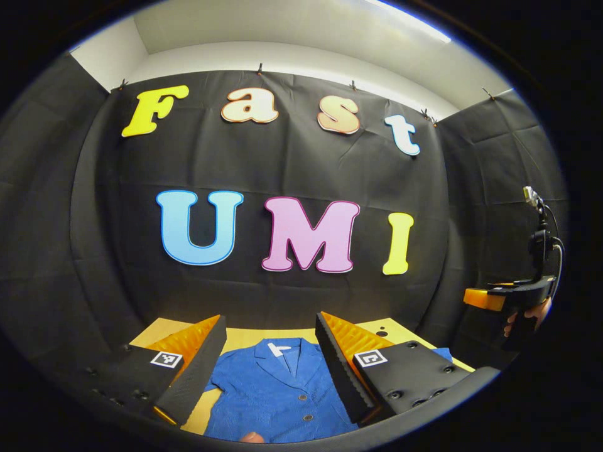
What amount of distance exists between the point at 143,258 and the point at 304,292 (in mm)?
687

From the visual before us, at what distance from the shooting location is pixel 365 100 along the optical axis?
2.783ft

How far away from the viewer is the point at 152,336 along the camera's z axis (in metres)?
0.499

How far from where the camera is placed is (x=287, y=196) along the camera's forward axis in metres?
0.743

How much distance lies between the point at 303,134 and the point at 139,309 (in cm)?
116.1

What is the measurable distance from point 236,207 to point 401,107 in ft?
3.802

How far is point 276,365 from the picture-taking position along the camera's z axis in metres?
0.493

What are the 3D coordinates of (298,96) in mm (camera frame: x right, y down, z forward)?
(19, -698, 770)

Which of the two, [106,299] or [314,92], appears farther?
[314,92]

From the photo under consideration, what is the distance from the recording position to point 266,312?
2.428 ft

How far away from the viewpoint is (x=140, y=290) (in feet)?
2.033

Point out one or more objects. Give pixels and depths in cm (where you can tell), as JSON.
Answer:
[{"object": "wooden table", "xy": [245, 335], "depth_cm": 68.0}, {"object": "blue buttoned shirt", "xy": [276, 389]}]

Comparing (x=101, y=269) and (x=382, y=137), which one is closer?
(x=101, y=269)

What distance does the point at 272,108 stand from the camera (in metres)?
0.736

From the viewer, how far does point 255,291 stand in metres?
0.727

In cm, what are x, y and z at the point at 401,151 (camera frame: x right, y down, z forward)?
(51.8, -42.0, 86.5)

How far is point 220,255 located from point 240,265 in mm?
87
